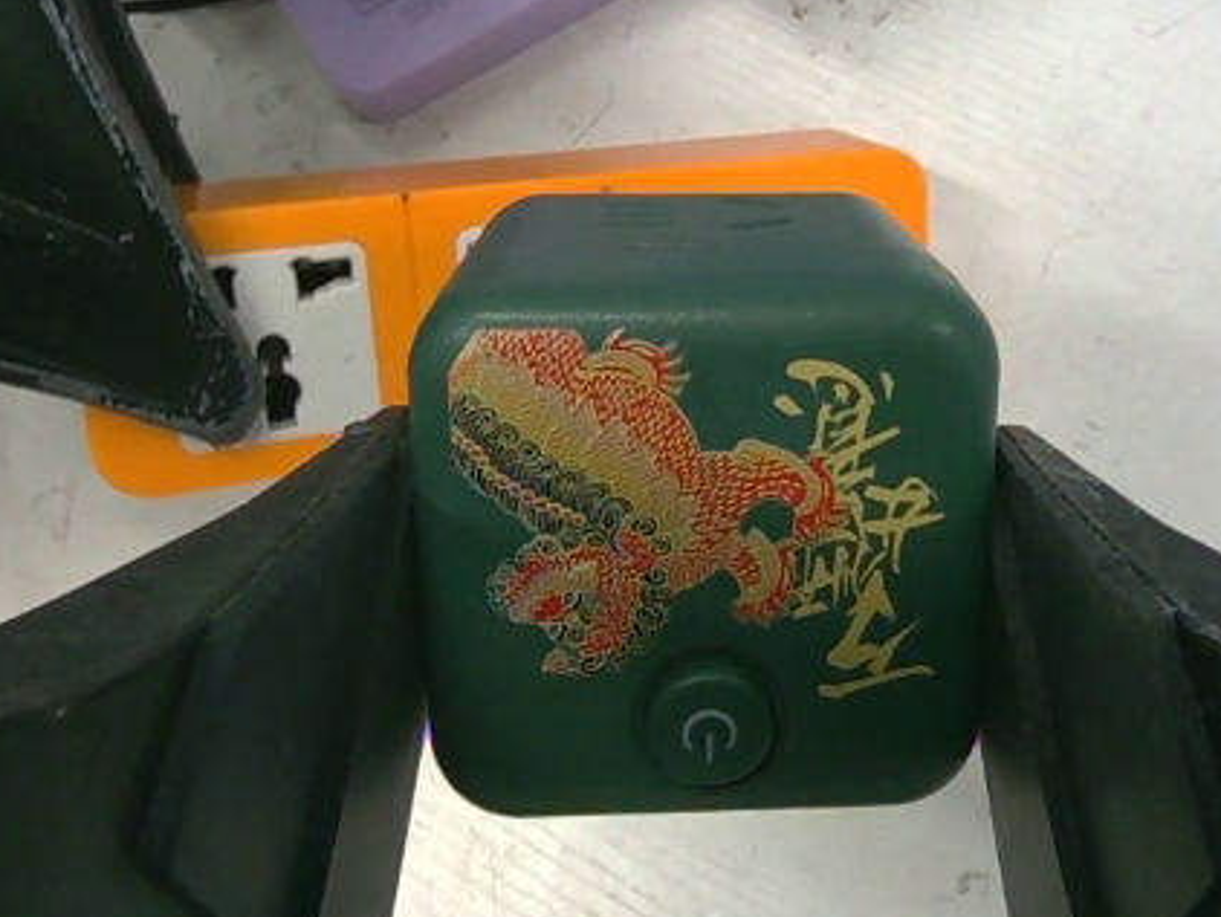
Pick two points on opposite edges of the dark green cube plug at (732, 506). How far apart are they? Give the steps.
Real size ~ 5.2 cm
Opposite edges: (418, 506), (985, 506)
Size in pixels = 985 - 418 = 567 px
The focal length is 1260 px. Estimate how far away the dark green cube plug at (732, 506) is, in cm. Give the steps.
Depth = focal length * real size / size in pixels = 1260 * 5.2 / 567 = 11.6 cm
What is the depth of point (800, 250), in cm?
12.9
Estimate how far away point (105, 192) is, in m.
0.19
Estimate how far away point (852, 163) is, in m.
0.21
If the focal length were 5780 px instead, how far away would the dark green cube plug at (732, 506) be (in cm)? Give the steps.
Depth = focal length * real size / size in pixels = 5780 * 5.2 / 567 = 53.0 cm
